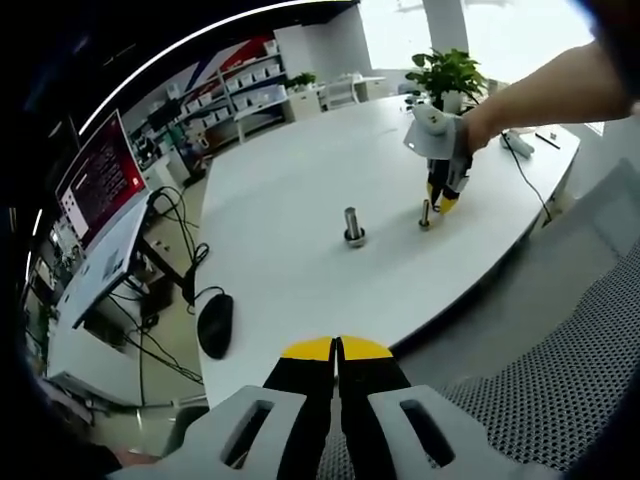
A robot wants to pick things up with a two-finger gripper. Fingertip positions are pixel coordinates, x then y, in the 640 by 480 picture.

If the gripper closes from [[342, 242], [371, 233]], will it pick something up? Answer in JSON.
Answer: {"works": false, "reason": "misses"}

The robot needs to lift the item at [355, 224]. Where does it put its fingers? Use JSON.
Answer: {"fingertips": [[337, 236], [367, 216]]}

